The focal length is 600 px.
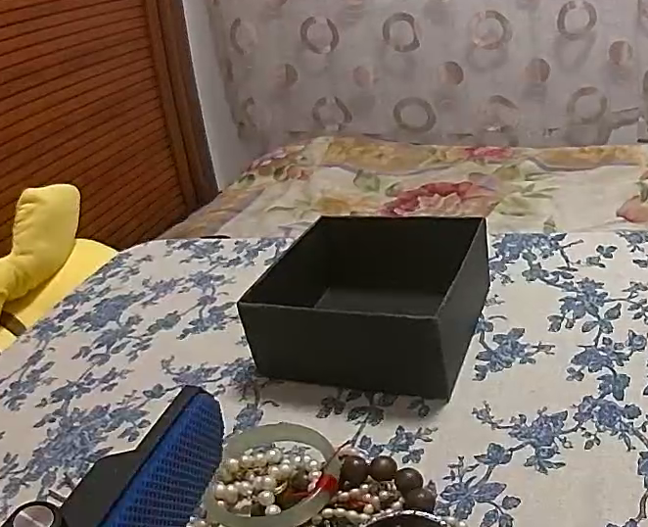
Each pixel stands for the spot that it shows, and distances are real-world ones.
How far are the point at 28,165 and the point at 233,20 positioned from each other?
1.51 meters

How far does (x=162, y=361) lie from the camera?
43.4 centimetres

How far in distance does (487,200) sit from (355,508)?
1.10 metres

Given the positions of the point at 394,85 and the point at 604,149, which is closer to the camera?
the point at 604,149

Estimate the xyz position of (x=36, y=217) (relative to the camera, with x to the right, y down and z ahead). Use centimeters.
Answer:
(-39.2, -5.3, 74.7)

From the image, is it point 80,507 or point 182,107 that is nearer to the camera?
point 80,507

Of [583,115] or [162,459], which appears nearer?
[162,459]

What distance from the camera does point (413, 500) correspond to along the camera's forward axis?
0.873 feet

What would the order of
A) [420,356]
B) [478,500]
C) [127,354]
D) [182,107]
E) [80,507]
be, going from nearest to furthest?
[80,507] → [478,500] → [420,356] → [127,354] → [182,107]

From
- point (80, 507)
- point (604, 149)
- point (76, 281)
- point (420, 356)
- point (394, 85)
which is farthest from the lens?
point (394, 85)

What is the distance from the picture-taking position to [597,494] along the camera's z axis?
0.25m

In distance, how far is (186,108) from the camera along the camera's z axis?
1.54 meters

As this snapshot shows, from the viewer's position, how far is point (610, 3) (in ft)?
5.97

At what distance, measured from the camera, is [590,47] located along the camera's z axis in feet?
6.30

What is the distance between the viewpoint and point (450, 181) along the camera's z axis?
140.9 cm

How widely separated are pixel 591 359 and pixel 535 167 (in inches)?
45.06

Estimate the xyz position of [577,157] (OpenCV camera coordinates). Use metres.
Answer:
(0.620, -0.263, 1.382)

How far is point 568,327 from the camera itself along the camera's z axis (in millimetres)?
368

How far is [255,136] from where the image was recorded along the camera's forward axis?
2.54m

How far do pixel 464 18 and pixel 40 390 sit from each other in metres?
2.01

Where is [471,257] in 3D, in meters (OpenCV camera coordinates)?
(0.092, -0.004, 0.373)

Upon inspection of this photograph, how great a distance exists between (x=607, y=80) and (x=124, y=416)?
2.09 metres

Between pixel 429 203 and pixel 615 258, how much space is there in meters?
0.91
